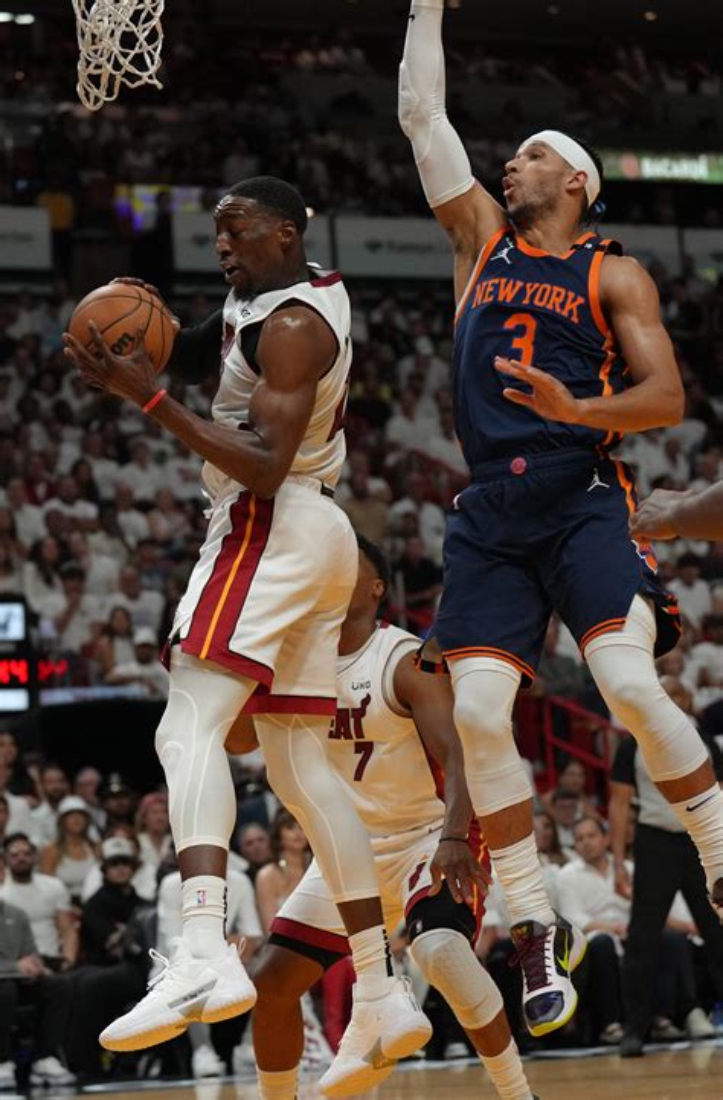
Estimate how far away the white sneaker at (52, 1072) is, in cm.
1092.2
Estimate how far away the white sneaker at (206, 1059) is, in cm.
1107.8
